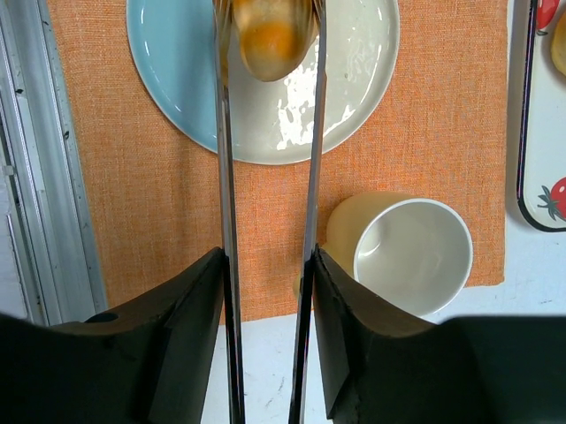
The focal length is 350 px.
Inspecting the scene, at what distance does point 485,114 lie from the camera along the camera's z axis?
303mm

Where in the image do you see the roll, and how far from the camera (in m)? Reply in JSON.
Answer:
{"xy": [270, 31], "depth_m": 0.185}

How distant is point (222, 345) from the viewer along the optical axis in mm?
320

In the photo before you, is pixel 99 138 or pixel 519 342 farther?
pixel 99 138

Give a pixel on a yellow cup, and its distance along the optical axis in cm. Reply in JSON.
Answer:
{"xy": [411, 252], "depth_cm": 27.0}

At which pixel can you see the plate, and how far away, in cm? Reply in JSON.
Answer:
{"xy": [354, 79], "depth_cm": 28.3}

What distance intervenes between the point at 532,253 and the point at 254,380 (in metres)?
0.310

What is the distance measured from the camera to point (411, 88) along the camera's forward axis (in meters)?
0.296

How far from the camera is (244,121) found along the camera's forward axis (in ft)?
0.908

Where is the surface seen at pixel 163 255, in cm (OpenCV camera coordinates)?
(-10.0, 3.2, 28.8)

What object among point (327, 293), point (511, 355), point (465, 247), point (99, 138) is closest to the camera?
point (511, 355)

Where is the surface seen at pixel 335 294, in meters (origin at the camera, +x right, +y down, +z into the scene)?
(0.014, 0.021, 0.094)

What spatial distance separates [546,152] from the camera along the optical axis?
1.090 feet

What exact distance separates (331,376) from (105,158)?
0.819ft

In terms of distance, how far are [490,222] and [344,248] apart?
0.580 feet

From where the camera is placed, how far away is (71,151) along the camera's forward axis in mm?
292

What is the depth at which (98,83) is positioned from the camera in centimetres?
25.9

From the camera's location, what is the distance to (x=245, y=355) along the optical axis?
1.068ft

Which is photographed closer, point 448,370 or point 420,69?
point 448,370

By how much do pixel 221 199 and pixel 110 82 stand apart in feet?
0.401
